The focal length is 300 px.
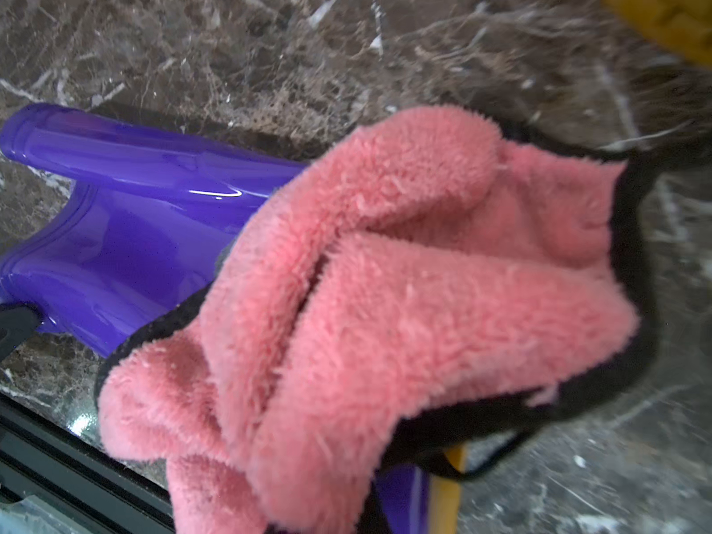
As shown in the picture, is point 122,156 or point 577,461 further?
point 577,461

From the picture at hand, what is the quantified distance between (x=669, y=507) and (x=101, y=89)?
14.89 inches

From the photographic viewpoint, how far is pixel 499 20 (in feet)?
0.475

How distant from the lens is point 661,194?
143 mm

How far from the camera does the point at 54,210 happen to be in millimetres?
193

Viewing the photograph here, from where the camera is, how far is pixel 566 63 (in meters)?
0.143

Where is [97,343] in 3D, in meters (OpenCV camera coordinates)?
(-0.153, 0.042, 0.162)

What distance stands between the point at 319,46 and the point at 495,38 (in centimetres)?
8.5

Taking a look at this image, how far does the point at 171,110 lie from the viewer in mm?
172

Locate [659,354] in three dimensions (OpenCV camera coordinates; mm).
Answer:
(137, 37, 150)

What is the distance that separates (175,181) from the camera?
0.443 feet

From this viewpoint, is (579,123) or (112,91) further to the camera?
(112,91)

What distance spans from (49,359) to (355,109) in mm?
281

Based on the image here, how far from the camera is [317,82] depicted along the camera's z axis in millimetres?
159

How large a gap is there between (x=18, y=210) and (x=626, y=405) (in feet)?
1.288

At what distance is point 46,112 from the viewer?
0.486 ft

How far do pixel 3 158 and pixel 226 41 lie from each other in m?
0.195

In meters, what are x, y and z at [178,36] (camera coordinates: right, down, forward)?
(-0.106, -0.128, 0.167)

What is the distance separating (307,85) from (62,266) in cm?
17.1

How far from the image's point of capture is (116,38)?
173 millimetres

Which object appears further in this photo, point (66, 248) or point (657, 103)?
point (66, 248)
